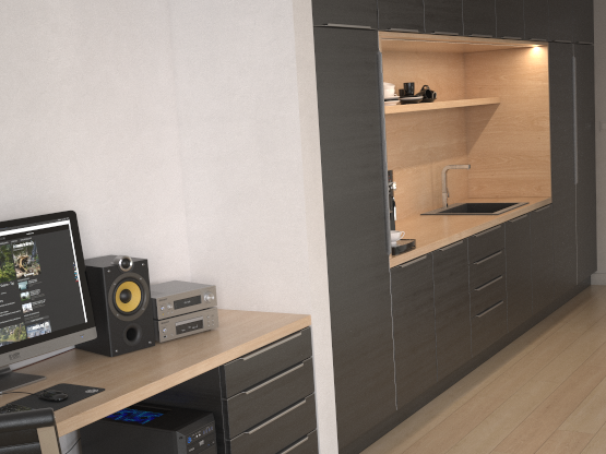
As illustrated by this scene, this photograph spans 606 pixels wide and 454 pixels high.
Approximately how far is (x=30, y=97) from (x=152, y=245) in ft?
2.82

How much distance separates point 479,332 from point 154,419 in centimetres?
270

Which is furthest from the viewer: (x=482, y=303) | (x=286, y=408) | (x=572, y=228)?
(x=572, y=228)

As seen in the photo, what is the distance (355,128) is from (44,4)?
1.44 metres

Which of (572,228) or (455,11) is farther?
(572,228)

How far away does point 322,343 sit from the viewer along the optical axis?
4.00 metres

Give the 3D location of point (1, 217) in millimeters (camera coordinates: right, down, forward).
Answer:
(-1032, -32, 3280)

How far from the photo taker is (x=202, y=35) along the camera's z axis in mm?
4001

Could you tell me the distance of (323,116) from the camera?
13.1 feet

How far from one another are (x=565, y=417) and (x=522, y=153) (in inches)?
100

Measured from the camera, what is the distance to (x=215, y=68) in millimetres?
3990

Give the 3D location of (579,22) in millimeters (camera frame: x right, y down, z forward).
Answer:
(2033, -1506, 7308)

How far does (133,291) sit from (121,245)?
38 cm

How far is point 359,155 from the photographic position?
4278mm

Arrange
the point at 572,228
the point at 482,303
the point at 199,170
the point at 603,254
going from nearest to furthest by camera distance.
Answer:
the point at 199,170
the point at 482,303
the point at 572,228
the point at 603,254

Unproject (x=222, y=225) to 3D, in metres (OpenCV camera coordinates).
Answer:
(-0.34, -0.01, 4.08)

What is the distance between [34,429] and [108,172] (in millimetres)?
1832

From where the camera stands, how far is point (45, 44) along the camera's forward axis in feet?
11.3

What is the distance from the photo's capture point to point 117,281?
11.2 feet

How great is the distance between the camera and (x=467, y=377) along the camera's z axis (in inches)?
218

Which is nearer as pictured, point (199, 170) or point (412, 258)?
point (199, 170)

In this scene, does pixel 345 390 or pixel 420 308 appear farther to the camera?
pixel 420 308

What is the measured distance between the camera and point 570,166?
7177 millimetres
